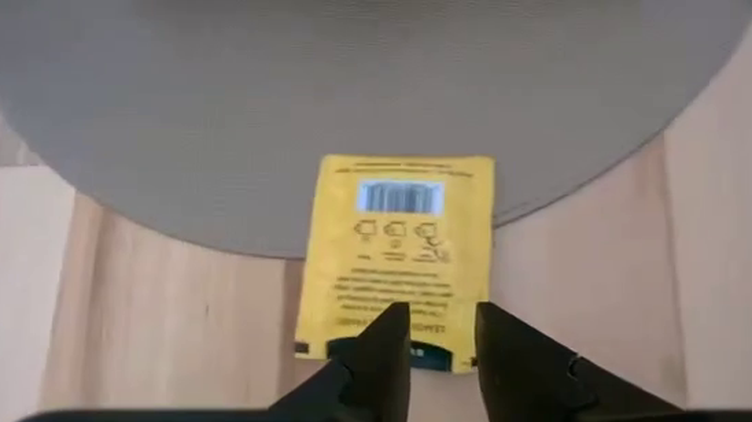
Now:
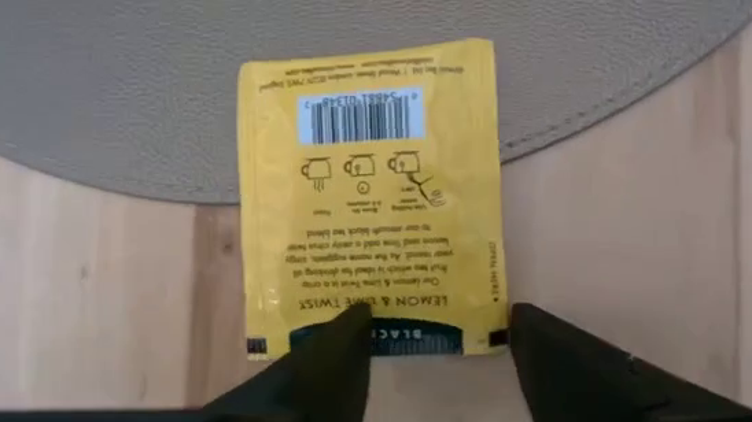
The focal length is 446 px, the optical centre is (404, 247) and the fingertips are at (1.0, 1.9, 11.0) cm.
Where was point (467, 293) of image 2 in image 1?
[459, 325]
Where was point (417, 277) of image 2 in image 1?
[425, 310]
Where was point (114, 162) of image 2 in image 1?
[230, 231]
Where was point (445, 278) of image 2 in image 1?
[444, 313]
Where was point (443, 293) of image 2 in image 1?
[442, 324]
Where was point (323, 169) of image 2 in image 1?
[369, 228]
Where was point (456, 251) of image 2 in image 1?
[454, 294]
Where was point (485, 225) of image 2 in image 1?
[476, 277]
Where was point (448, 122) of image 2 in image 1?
[457, 207]
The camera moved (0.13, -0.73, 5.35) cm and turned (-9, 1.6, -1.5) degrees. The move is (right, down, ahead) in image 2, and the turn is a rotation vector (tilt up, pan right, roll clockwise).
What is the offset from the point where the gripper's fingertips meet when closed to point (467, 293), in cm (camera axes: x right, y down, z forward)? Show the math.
In image 1: (459, 325)
Lens distortion: small
With the camera's turn undone = (459, 325) rotated by (9, -1.6, 1.5) degrees = (445, 255)
Parallax in y = 255 − 293 = -38 px
Pixels from centre = 255 − 247 = 8 px
Depth = (focal length × move down − pixels from centre × move ahead) ÷ parallax = (446 × (-0.73) − 8 × 5.35) ÷ (-38) = (-325.58 − 42.8) ÷ (-38) = -368.38 ÷ (-38) = 9.7 cm
Right of the camera = (x − centre x) × depth ÷ focal length = (467 − 404) × 9.7 ÷ 446 = 1.4 cm
Down from the camera = (y − centre y) × depth ÷ focal length = (293 − 247) × 9.7 ÷ 446 = 1.0 cm
Offset = (right, down, depth) − fingertips = (1.4, 1.0, 9.7) − (1.0, 1.9, 11.0) = (0.4, -0.9, -1.3) cm
Between the fingers? maybe
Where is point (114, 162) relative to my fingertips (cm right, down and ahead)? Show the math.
In image 1: (230, 231)
Lens distortion: small
With the camera's turn undone = (230, 231) rotated by (9, -1.6, 1.5) degrees = (213, 154)
Parallax in x = 213 − 114 = 99 px
Pixels from centre = 213 − 404 = -191 px
Depth = (focal length × move right − pixels from centre × move ahead) ÷ parallax = (446 × 0.13 − (-191) × 5.35) ÷ 99 = (57.98 − (-1021.85)) ÷ 99 = 1079.83 ÷ 99 = 10.9 cm
Right of the camera = (x − centre x) × depth ÷ focal length = (114 − 404) × 10.9 ÷ 446 = -7.1 cm
Down from the camera = (y − centre y) × depth ÷ focal length = (162 − 247) × 10.9 ÷ 446 = -2.1 cm
Offset = (right, down, depth) − fingertips = (-7.1, -2.1, 10.9) − (1.0, 1.9, 11.0) = (-8.1, -4.0, -0.1) cm
Between the fingers? no
